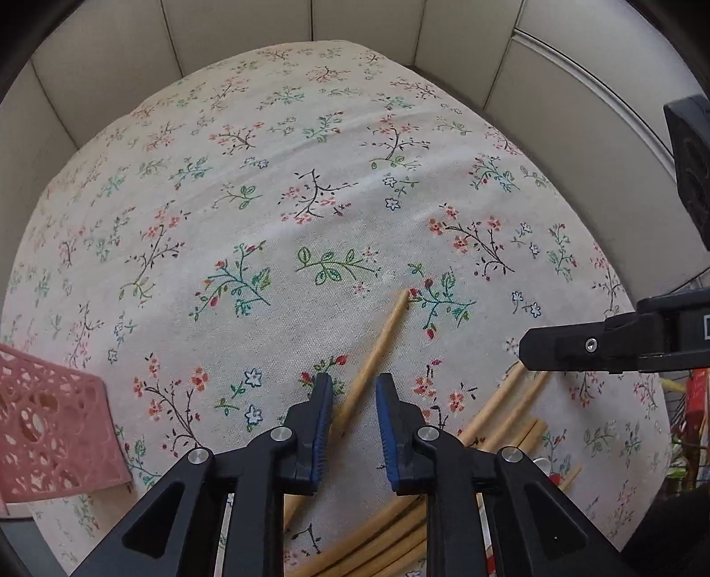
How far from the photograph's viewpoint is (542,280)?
15.6 centimetres

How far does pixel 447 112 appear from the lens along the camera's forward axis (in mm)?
232

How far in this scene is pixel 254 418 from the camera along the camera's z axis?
116 mm

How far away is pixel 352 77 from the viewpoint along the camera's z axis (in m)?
0.257

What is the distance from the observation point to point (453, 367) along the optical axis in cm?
13.1

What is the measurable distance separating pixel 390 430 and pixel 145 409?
0.134 meters

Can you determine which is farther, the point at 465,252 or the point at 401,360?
the point at 465,252

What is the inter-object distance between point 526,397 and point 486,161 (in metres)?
0.184

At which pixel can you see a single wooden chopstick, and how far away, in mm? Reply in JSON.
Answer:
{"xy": [376, 351], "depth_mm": 132}

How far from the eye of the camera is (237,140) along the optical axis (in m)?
0.203

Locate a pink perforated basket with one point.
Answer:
(49, 418)

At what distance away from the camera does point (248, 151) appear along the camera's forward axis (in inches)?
7.70

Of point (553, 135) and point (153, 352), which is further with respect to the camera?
point (553, 135)

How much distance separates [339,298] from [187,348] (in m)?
0.088

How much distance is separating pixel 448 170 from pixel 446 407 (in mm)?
165

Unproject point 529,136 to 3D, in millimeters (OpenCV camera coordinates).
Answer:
(495, -450, 587)

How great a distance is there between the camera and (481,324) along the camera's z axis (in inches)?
5.57

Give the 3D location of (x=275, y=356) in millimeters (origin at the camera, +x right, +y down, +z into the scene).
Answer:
(-39, 33, 129)

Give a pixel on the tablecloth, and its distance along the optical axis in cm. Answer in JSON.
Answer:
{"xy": [309, 176], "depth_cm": 18.2}

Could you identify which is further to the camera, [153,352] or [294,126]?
[294,126]
